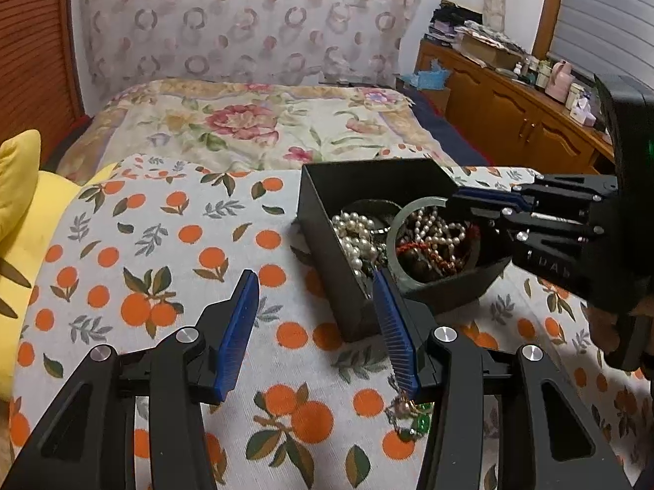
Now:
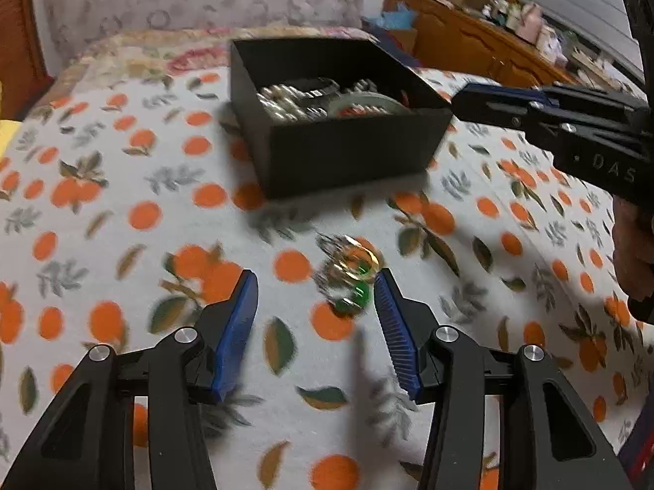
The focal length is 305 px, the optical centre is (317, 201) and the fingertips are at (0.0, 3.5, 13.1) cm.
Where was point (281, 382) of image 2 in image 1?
out of view
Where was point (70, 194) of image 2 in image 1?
[142, 313]
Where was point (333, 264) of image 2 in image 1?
[401, 399]
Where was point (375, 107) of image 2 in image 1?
[436, 237]
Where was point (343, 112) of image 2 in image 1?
[409, 245]
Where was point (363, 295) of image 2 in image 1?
[425, 426]
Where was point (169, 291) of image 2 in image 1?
[262, 425]
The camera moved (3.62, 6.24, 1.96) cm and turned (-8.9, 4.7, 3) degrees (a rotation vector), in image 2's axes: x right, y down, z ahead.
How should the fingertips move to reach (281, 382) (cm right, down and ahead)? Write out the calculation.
Match in image 1: out of view, so can't triangulate
Depth by eye ≈ 11.4 cm
Right of the camera ≈ -1.5 cm
Down from the camera ≈ 7.8 cm
Offset = (right, down, depth) − fingertips = (-1.5, 7.8, 11.4) − (0.0, 3.5, 13.1) = (-1.5, 4.3, -1.7) cm
Between the fingers? no
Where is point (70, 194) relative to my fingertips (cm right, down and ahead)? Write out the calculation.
Match in image 1: (142, 313)
Lens distortion: too large to triangulate
Depth by eye ≈ 15.7 cm
Right of the camera ≈ -16.8 cm
Down from the camera ≈ -0.4 cm
Offset = (right, down, depth) − fingertips = (-16.8, -0.4, 15.7) − (0.0, 3.5, 13.1) = (-16.8, -3.9, 2.6) cm
Between the fingers? no
